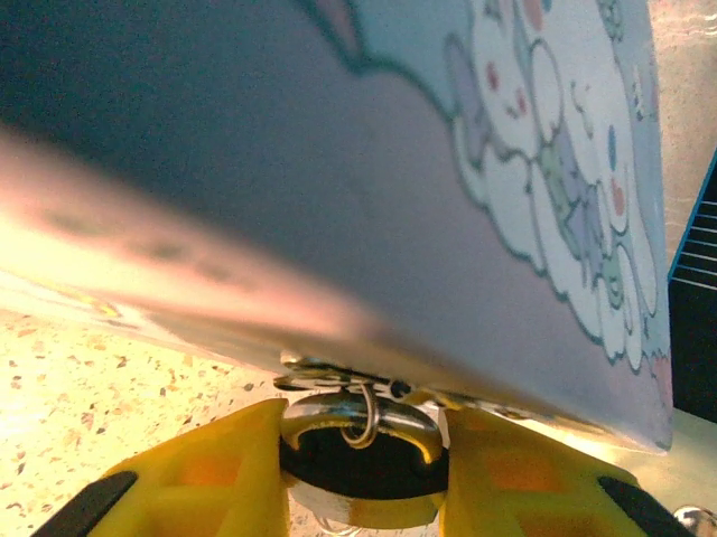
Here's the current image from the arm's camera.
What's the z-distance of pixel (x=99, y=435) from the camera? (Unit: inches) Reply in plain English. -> The distance between the lens and pixel (x=99, y=435) is 4.9 inches.
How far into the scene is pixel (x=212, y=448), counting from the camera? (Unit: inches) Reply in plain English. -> The depth of pixel (x=212, y=448) is 2.8 inches.
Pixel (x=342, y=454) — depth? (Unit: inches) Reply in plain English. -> Pixel (x=342, y=454) has a depth from the camera of 3.0 inches.
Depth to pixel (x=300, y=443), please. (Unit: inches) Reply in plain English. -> The range from the camera to pixel (x=300, y=443) is 3.0 inches.
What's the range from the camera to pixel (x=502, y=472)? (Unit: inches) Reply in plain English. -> Along the camera's viewing axis, pixel (x=502, y=472) is 2.6 inches out.
